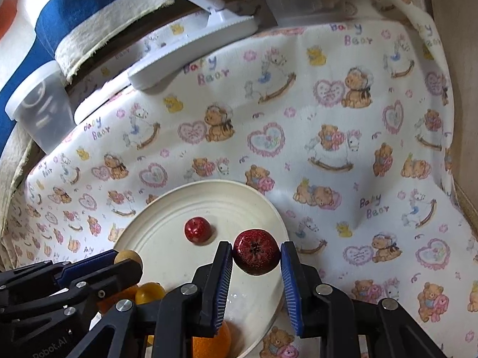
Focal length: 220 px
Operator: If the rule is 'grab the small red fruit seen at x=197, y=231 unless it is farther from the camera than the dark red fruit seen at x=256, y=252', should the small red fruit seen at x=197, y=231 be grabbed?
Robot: No
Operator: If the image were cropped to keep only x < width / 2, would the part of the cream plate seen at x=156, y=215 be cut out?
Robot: No
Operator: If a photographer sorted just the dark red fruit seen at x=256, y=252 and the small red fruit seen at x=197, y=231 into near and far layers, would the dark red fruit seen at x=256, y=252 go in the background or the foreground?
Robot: The foreground
